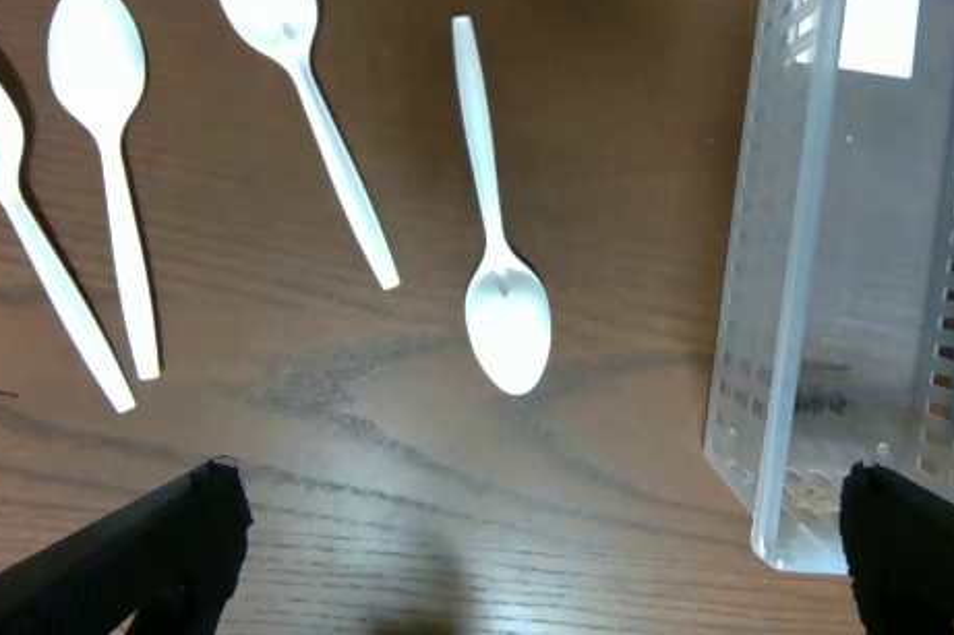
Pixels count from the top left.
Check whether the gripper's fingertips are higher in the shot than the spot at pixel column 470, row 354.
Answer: No.
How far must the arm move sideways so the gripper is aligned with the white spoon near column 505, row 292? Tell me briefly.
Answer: Looks like 1.4cm left.
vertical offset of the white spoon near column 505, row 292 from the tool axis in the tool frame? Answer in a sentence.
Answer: Go 7.2cm down.
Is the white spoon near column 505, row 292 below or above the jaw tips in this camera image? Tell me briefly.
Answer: In the camera image, the white spoon near column 505, row 292 is above the jaw tips.
